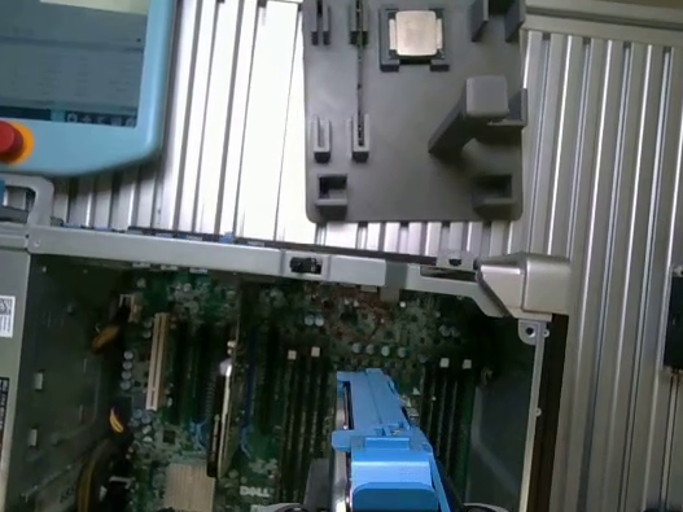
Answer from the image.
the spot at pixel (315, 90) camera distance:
48.8 cm.
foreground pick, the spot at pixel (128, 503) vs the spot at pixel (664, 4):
The spot at pixel (128, 503).
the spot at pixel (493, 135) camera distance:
48.6 cm.
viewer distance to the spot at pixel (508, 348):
38.9 cm.
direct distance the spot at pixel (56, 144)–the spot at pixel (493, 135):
39.3 cm.
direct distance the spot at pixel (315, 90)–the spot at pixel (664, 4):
137.8 cm.
